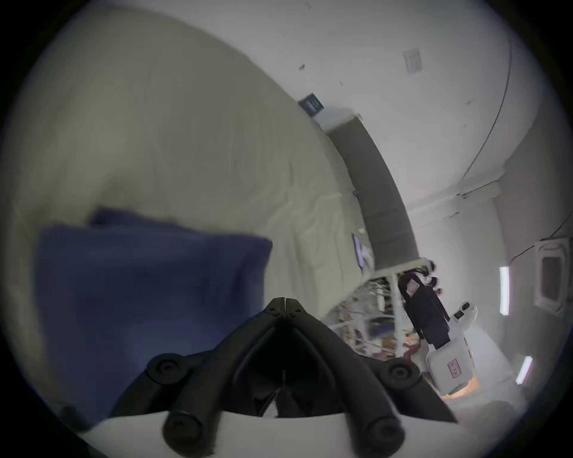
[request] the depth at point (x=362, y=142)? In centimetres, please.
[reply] Around 99.9 centimetres.
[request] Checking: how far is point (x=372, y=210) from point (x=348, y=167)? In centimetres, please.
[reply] Roughly 32.7 centimetres.
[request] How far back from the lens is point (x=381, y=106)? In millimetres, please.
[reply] Roughly 1084 millimetres from the viewpoint.
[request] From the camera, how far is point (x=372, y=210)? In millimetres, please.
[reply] It's about 937 millimetres away.
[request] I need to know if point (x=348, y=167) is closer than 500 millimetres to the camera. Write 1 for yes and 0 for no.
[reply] 0
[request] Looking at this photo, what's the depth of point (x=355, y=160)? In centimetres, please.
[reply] About 100.7 centimetres.
